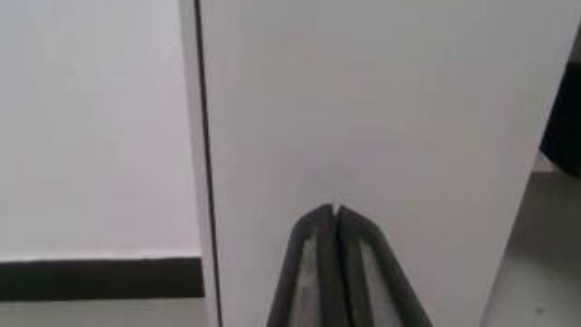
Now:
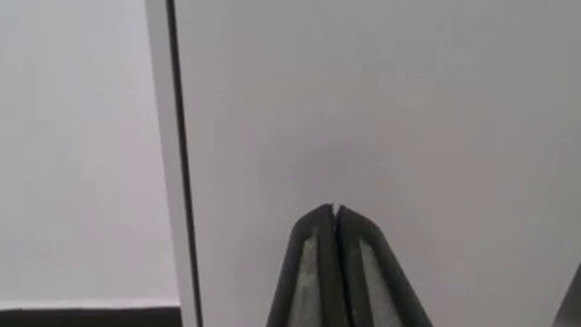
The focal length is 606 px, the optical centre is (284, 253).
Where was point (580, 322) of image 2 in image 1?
[549, 260]
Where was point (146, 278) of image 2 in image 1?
[167, 229]
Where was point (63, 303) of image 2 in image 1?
[86, 254]
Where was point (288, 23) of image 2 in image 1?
out of view
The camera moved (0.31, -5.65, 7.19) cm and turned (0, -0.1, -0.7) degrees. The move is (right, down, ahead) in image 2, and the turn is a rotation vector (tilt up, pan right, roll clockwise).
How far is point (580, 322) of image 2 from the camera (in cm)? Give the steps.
Same point in image 1: (549, 260)
Lens distortion: small
Corrected for the turn = (549, 260) rotated by (0, 0.1, 0.7) degrees = (550, 263)
Shift in y = 263 - 322 = -59 px
Pixels from centre = 263 - 253 = 10 px
Depth = (focal length × move down - pixels from centre × move ahead) / shift = (606 × (-5.65) - 10 × 7.19) / (-59) = (-3423.9 - 71.9) / (-59) = -3495.8 / (-59) = 59.3 cm
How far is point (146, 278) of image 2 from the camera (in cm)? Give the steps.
Same point in image 1: (167, 229)
Lens distortion: small
Corrected for the turn = (167, 229) rotated by (0, 0.1, 0.7) degrees = (168, 228)
Shift in y = 228 - 278 = -50 px
Pixels from centre = 228 - 253 = -25 px
Depth = (focal length × move down - pixels from centre × move ahead) / shift = (606 × (-5.65) - (-25) × 7.19) / (-50) = (-3423.9 - (-179.75)) / (-50) = -3244.15 / (-50) = 64.9 cm
